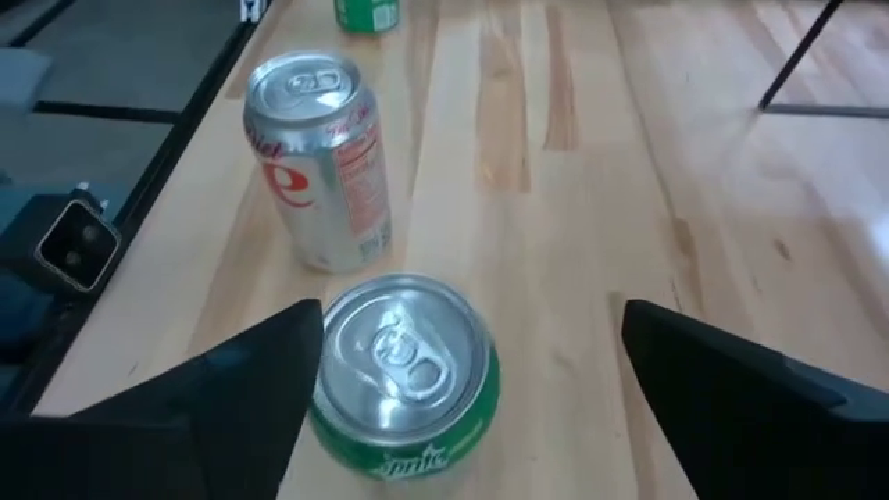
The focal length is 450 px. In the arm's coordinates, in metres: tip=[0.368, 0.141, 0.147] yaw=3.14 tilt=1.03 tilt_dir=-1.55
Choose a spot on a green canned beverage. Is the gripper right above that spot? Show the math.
Green canned beverage: pixel (403, 374)
Spot straight below the gripper: (480, 379)
Error right in the image ≈ -0.023 m
Error up in the image ≈ 0.001 m
Image right, in the arm's axes = (cos(yaw), sin(yaw)) = (cos(3.14), sin(3.14)) = (-1.000, 0.002)
Image up, in the arm's axes = (-sin(yaw), cos(yaw)) = (-0.002, -1.000)
Move = error right × image right + error up × image up = -0.023 × (-1.000, 0.002) + 0.001 × (-0.002, -1.000) = (0.023, -0.001) m
Target = tip + move = (0.368, 0.141) + (0.023, -0.001) = (0.391, 0.140) m
Distance to move = √(0.023² + (-0.001)²) = 0.023 m
Lined up (within 0.02 m)? 0.023 ≥ 0.02, so no
